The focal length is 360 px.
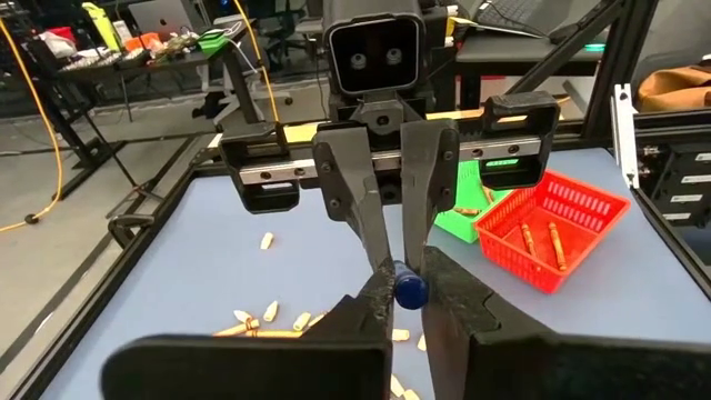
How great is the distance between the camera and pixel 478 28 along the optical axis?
0.91m

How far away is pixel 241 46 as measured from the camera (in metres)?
2.12

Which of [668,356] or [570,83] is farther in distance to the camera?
[570,83]

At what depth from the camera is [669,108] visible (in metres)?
0.91

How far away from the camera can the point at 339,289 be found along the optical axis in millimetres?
453

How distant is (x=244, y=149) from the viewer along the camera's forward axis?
8.13 inches

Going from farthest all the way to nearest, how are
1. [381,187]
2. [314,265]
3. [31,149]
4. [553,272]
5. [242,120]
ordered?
[31,149]
[242,120]
[314,265]
[553,272]
[381,187]

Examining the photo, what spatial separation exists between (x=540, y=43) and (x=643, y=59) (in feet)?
1.17

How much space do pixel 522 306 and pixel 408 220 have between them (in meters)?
0.31

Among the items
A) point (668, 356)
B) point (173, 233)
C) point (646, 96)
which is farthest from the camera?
point (646, 96)

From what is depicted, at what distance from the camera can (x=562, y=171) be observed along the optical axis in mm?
556

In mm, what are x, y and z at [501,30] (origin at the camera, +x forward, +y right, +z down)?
(872, 348, -424)

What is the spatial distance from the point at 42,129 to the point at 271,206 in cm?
424.6

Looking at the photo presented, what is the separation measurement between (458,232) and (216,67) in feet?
8.78

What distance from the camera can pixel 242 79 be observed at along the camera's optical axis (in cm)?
219.2

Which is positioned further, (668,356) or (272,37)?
(272,37)

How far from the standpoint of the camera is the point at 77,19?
231.3 cm

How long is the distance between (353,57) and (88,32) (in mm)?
2828

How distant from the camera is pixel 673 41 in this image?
36.89 inches

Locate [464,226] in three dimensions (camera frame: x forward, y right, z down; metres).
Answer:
(0.453, 0.133, 0.028)

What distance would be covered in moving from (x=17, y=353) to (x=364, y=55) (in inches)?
78.89

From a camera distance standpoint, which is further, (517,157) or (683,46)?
(683,46)

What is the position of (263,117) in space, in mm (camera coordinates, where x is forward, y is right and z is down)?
(2738, -723, -662)
